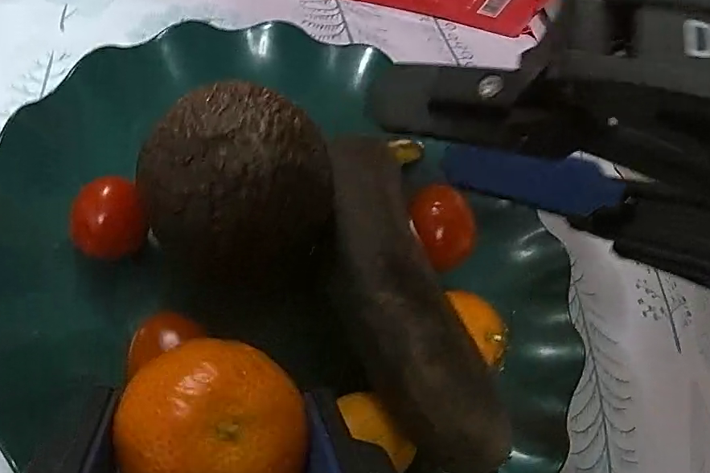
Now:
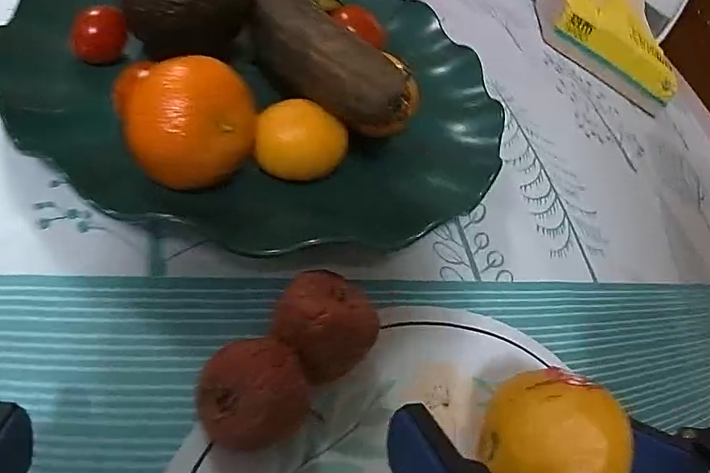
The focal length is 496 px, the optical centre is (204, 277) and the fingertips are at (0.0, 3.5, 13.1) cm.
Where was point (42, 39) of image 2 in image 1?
[30, 210]
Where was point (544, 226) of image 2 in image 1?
[582, 468]
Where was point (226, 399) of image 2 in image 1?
out of view
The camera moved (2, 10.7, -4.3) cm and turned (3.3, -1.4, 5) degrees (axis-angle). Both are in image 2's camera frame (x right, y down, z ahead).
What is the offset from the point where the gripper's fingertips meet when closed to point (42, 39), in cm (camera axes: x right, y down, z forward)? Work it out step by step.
Match in image 1: (30, 210)
Lens distortion: too large to triangulate
Depth by eye ≈ 20.7 cm
Right of the camera ≈ -7.7 cm
Down from the camera ≈ -11.3 cm
Offset = (right, down, depth) - fingertips = (-7.7, -11.3, 20.7) - (0.0, 3.5, 13.1) = (-7.7, -14.8, 7.6) cm
Is that point where the fingertips would close? no
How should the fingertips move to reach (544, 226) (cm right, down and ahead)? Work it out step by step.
Match in image 1: (582, 468)
Lens distortion: too large to triangulate
Depth by eye ≈ 19.9 cm
Right of the camera ≈ 16.6 cm
Down from the camera ≈ -2.5 cm
Offset = (right, down, depth) - fingertips = (16.6, -2.5, 19.9) - (0.0, 3.5, 13.1) = (16.6, -6.0, 6.8) cm
Is that point where the fingertips would close? no
